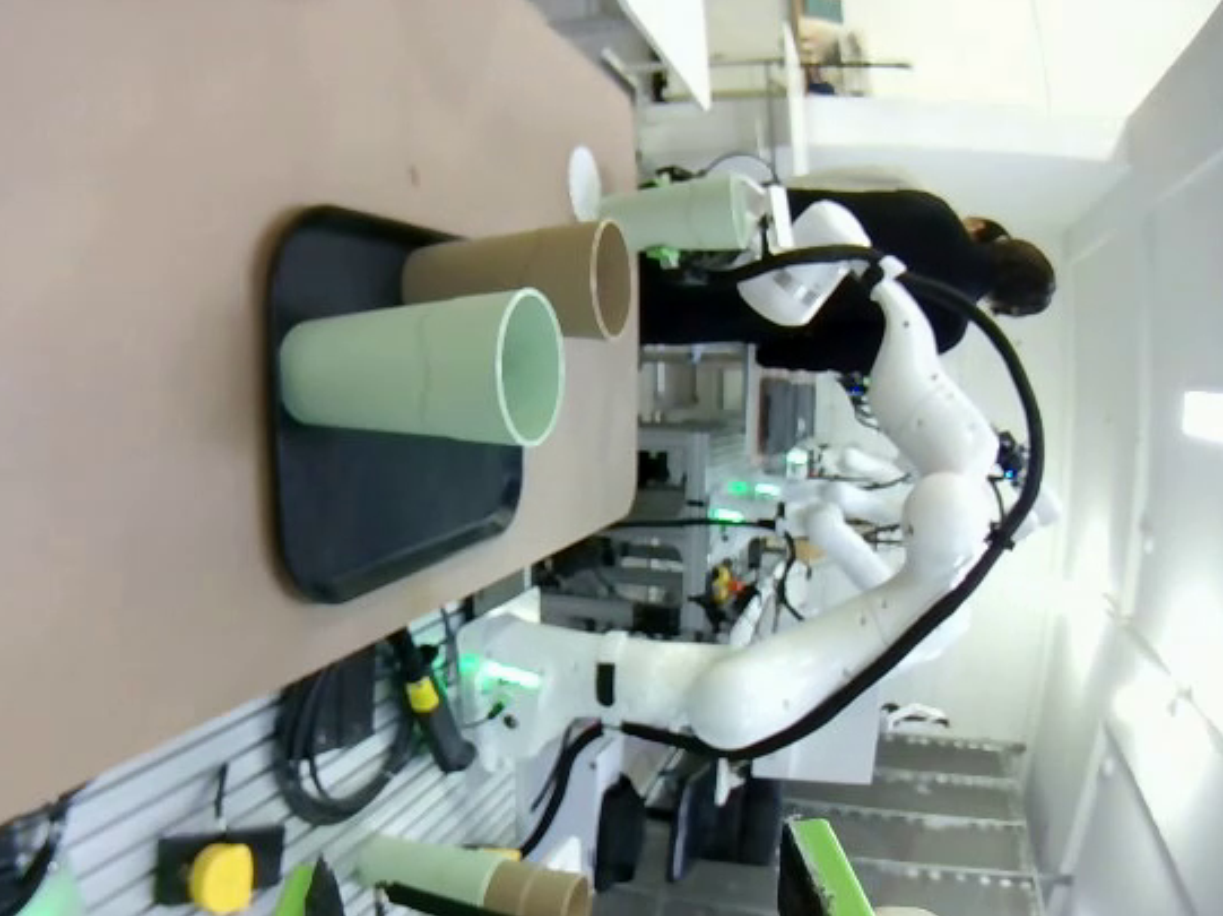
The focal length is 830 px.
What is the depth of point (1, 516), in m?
0.323
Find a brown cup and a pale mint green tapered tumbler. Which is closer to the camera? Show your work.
Brown cup: at (557, 899), depth ≈ 78.5 cm
Pale mint green tapered tumbler: at (457, 367), depth ≈ 41.7 cm
Comparison: 41.7 < 78.5
Closer to the camera: pale mint green tapered tumbler
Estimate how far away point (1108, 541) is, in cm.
362.1
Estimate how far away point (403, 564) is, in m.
0.625
